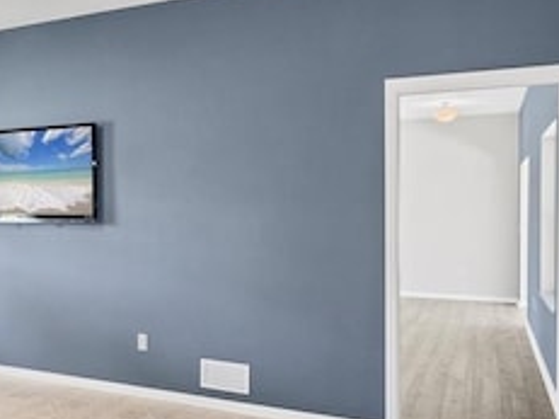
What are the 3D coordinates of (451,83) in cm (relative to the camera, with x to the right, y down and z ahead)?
(90, -70, 397)

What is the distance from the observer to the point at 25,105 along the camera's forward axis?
4819 mm

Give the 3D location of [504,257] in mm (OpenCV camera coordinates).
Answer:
(2879, 665, 9795)

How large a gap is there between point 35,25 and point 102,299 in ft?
7.13

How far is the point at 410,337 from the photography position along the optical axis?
6961 mm

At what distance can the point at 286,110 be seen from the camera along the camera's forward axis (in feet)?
13.8

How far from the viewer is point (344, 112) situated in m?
4.12

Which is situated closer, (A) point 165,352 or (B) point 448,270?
(A) point 165,352

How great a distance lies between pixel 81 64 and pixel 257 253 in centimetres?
193

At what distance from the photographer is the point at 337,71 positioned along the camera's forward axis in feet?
13.5

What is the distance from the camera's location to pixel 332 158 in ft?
13.6

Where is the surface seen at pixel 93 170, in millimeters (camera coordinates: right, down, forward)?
(-1369, -281, 4579)

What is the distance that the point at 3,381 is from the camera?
15.3 ft

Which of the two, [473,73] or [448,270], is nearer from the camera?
[473,73]

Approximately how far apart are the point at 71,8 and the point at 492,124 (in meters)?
6.85

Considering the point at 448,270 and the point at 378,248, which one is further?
the point at 448,270

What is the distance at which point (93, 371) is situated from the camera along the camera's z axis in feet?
15.1

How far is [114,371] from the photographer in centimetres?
457

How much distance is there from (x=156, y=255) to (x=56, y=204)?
2.96 ft

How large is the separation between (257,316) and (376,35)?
1.84 meters

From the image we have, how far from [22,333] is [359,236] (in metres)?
2.69
